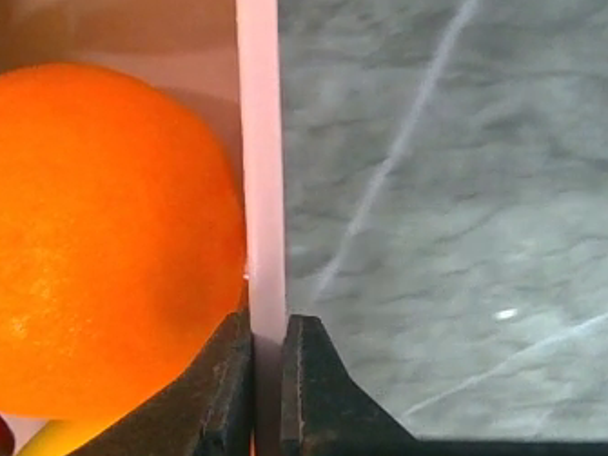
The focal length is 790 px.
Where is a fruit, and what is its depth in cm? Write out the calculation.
Location: (64, 213)
Edges: (62, 64), (62, 418)
Size in the image = 418 - 64 = 354 px
Real size ~ 7.1 cm
Distance from the camera = focal length * real size / size in the image = 790 * 7.1 / 354 = 15.8 cm
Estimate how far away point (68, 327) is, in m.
0.147
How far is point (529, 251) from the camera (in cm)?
21.0
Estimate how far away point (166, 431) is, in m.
0.087
